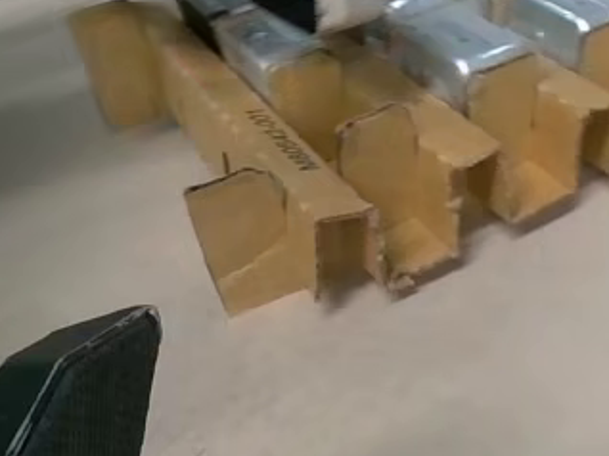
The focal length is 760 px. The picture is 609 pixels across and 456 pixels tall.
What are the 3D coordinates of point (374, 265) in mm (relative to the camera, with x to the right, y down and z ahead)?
(20, 11, 218)

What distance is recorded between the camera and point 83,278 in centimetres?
25.7

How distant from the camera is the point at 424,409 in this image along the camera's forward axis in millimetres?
193

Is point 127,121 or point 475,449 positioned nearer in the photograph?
point 475,449

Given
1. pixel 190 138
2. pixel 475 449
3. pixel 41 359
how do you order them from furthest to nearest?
1. pixel 190 138
2. pixel 475 449
3. pixel 41 359

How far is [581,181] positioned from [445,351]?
90 mm

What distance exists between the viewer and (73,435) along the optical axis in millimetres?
73

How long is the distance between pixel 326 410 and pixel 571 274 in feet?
0.282

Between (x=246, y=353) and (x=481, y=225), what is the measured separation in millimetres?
87

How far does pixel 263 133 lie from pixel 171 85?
82mm

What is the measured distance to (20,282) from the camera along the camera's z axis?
0.853ft

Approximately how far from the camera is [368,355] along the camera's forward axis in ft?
0.691

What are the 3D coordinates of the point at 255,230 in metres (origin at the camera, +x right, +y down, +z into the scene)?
(-0.014, 0.001, 0.214)

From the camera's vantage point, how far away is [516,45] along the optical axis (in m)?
0.236

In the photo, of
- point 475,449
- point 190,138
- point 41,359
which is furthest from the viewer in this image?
point 190,138

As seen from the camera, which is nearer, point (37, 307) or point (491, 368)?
point (491, 368)

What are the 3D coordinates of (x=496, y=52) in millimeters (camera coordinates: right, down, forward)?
(59, -54, 233)

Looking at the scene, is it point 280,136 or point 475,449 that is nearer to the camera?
point 475,449

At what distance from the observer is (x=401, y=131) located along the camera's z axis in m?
0.224

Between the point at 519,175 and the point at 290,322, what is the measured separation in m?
0.088

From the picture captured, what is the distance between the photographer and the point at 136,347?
94 mm

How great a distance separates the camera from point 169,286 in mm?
248
